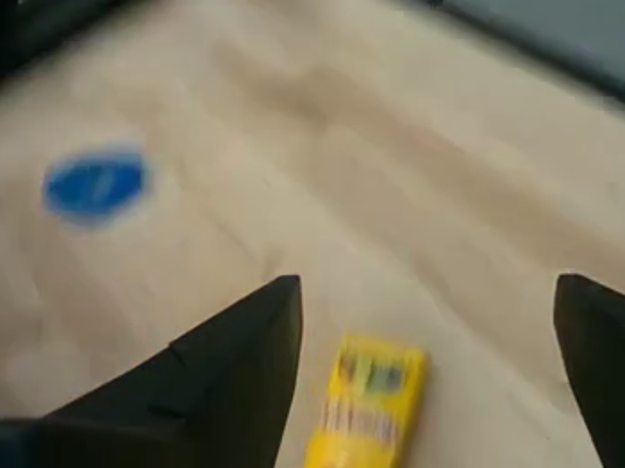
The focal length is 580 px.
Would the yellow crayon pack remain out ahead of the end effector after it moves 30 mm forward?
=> Yes.
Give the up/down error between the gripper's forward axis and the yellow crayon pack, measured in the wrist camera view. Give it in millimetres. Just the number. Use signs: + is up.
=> -97
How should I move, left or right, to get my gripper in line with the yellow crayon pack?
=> left
